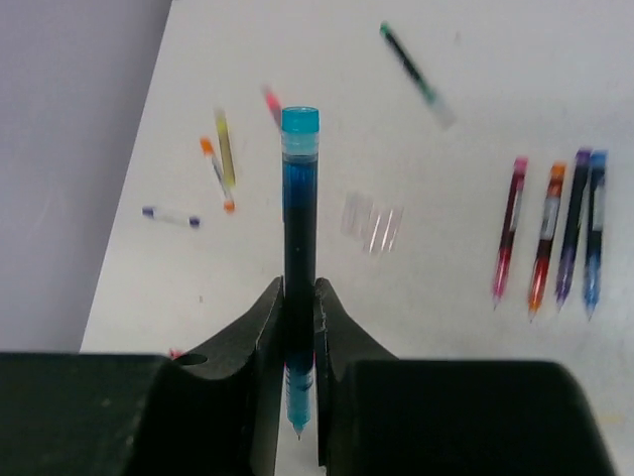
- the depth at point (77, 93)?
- 62.6 cm.
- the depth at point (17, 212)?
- 58.6 cm.
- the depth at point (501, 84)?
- 34.4 cm.
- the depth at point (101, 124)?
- 66.2 cm.
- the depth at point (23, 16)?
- 55.8 cm.
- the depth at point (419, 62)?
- 39.1 cm.
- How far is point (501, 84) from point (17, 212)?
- 66.3 cm.
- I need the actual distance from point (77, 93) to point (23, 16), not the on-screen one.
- 11.1 cm.
